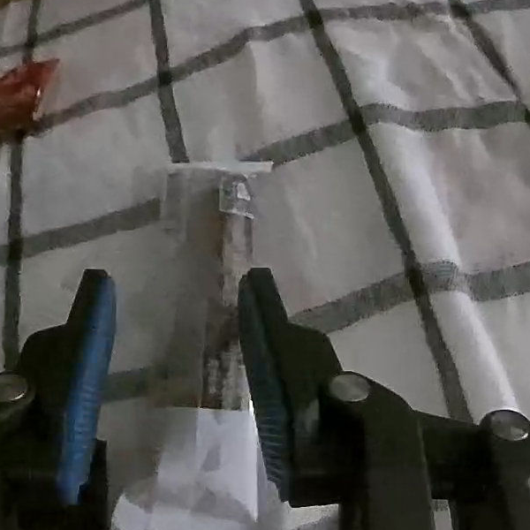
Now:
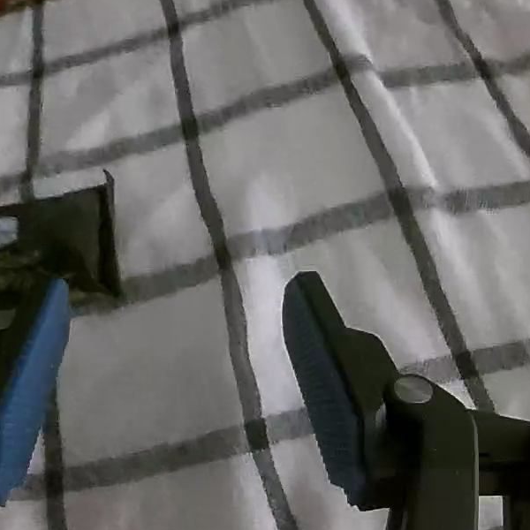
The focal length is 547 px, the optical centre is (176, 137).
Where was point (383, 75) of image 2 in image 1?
[473, 281]
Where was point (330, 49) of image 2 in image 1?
[402, 241]
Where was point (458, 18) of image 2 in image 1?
out of view
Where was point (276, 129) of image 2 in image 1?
hidden
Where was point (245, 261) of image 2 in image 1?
out of view
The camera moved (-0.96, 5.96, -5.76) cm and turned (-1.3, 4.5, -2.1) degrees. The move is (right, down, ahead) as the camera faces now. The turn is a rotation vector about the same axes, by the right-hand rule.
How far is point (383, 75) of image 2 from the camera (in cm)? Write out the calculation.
Match in image 1: (473, 281)
Lens distortion: too large to triangulate
Depth by eye ~ 18.7 cm
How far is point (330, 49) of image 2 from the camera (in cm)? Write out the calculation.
Match in image 1: (402, 241)
Lens distortion: too large to triangulate
Depth by eye ~ 19.7 cm
